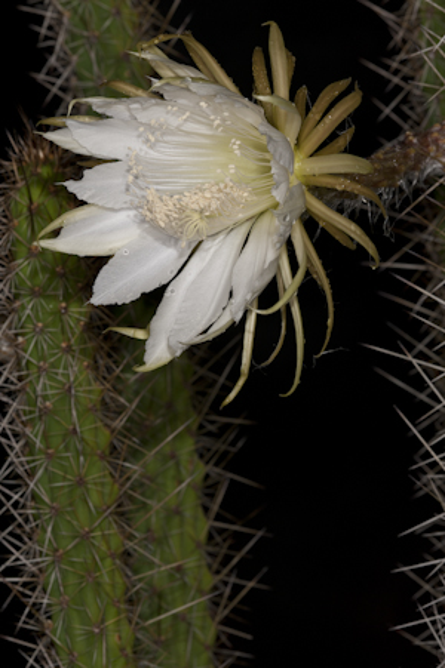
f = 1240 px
Measured across, the white petal at [195, 296] comes to 2.1 cm.
The picture puts the yellowish sepal at [321, 282] at a depth of 44.2 cm.
The distance of the white petal at [195, 296] from the yellowish sepal at [321, 282] is about 4.6 cm.
